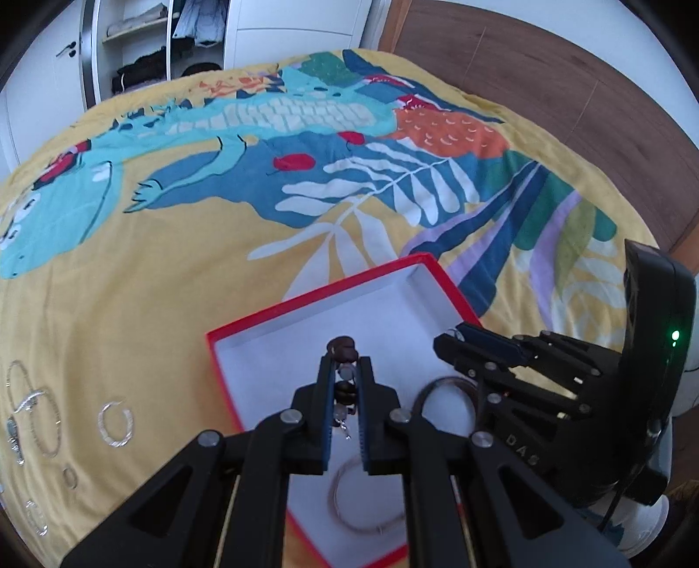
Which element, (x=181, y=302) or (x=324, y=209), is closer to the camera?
(x=181, y=302)

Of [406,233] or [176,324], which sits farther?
[406,233]

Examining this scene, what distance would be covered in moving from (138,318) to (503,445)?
27.0 cm

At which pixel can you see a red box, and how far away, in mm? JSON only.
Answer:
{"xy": [430, 262], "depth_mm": 244}

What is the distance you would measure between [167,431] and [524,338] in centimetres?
26.8

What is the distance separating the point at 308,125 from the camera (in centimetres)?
42.7

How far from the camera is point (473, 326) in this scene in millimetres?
174

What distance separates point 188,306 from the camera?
208 millimetres

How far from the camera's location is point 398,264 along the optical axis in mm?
238

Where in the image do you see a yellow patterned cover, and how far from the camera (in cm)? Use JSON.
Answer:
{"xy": [175, 271], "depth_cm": 22.1}

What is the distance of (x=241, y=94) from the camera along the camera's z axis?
19.93 inches

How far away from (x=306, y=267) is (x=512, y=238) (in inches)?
12.40

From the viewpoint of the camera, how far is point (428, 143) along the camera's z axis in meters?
0.443

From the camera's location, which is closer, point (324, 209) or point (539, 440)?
point (539, 440)

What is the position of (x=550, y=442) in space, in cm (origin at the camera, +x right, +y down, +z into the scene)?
(8.8, 6.4, 7.7)

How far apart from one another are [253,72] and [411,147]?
68.5 centimetres

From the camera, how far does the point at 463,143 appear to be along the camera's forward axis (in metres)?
0.420

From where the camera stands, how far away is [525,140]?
39.3 centimetres

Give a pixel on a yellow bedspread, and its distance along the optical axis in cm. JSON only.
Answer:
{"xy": [175, 306], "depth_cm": 20.5}

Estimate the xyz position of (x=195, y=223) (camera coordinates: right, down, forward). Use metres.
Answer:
(-0.166, -0.079, 0.255)
